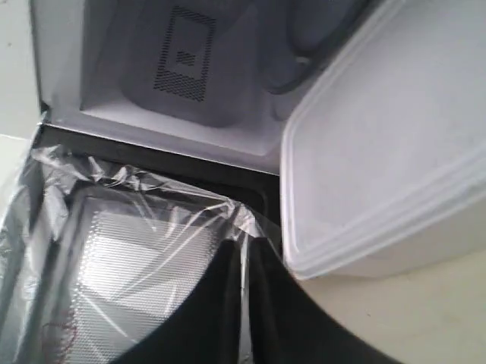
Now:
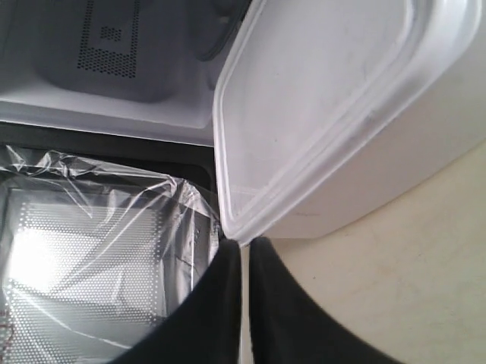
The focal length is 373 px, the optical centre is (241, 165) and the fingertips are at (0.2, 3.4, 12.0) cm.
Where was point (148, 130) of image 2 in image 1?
[211, 153]
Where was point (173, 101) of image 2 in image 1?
[237, 128]
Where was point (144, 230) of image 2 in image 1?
[200, 247]
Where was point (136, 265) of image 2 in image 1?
[189, 281]
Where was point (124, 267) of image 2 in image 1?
[178, 281]
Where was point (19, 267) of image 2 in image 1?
[86, 271]
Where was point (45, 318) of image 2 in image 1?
[105, 323]
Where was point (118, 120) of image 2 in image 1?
[185, 141]
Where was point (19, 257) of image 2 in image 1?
[87, 262]
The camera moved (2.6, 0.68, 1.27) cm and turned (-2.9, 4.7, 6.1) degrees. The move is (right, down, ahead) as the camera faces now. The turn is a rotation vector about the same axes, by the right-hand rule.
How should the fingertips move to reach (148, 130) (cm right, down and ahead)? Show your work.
Same point in image 1: (211, 153)
Lens distortion: small
Corrected for the turn = (211, 153) rotated by (2.9, -4.7, -6.1) degrees = (178, 139)
Disparity in x = 178 − 148 = 30 px
Pixels from centre = 178 − 241 = -63 px
Depth = (focal length × move right − pixels from centre × move ahead) ÷ disparity = (373 × 2.6 − (-63) × 1.27) ÷ 30 = (969.8 − (-80.01)) ÷ 30 = 1049.81 ÷ 30 = 35.0 cm
Right of the camera = (x − centre x) × depth ÷ focal length = (148 − 241) × 35.0 ÷ 373 = -8.7 cm
Down from the camera = (y − centre y) × depth ÷ focal length = (130 − 165) × 35.0 ÷ 373 = -3.3 cm
Offset = (right, down, depth) − fingertips = (-8.7, -3.3, 35.0) − (0.2, 3.4, 12.0) = (-8.9, -6.7, 23.0) cm
Between the fingers? no
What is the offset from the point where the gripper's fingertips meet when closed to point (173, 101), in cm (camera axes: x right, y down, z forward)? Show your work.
Same point in image 1: (237, 128)
Lens distortion: small
Corrected for the turn = (237, 128) rotated by (2.9, -4.7, -6.1) degrees = (201, 111)
Disparity in x = 201 − 173 = 28 px
Pixels from centre = 201 − 241 = -40 px
Depth = (focal length × move right − pixels from centre × move ahead) ÷ disparity = (373 × 2.6 − (-40) × 1.27) ÷ 28 = (969.8 − (-50.8)) ÷ 28 = 1020.6 ÷ 28 = 36.5 cm
Right of the camera = (x − centre x) × depth ÷ focal length = (173 − 241) × 36.5 ÷ 373 = -6.7 cm
Down from the camera = (y − centre y) × depth ÷ focal length = (101 − 165) × 36.5 ÷ 373 = -6.3 cm
Offset = (right, down, depth) − fingertips = (-6.7, -6.3, 36.5) − (0.2, 3.4, 12.0) = (-6.9, -9.7, 24.5) cm
Between the fingers? no
